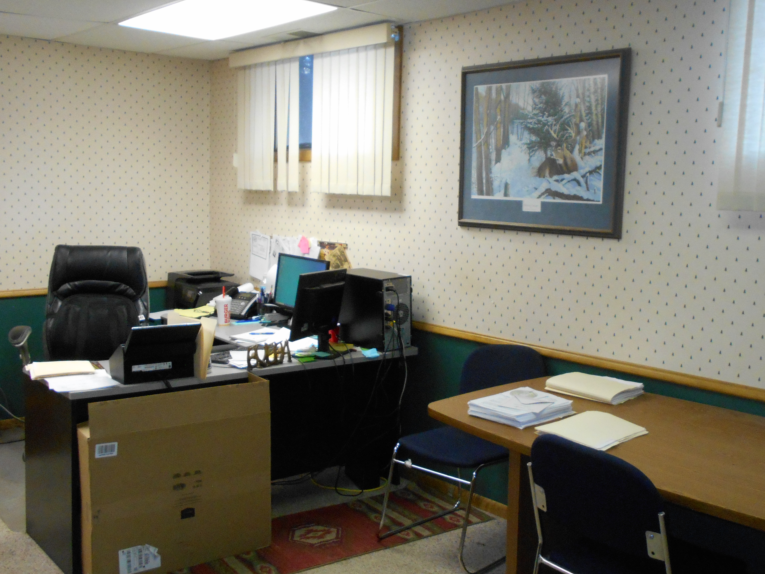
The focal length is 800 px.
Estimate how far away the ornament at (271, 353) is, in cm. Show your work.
Edge pixels: (246, 358), (290, 352)
Physical size across the view: about 18.5 cm
Apparent size = sqrt((290 - 246)^2 + (358 - 352)^2) = 44 px
Distance = focal length * physical size / apparent size = 800 * 18.5 / 44 = 336.4 cm
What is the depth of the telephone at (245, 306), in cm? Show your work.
Edge pixels: (229, 305), (255, 305)
Physical size across the view: about 15.4 cm
Apparent size = 255 - 229 = 26 px
Distance = focal length * physical size / apparent size = 800 * 15.4 / 26 = 473.8 cm
